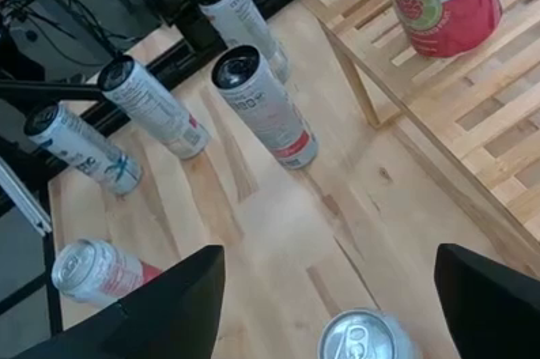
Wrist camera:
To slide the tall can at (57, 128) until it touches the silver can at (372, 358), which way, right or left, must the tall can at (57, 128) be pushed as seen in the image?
right
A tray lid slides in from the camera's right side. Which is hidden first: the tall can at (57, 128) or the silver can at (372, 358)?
the silver can
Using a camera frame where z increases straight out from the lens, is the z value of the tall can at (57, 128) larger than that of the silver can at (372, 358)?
yes
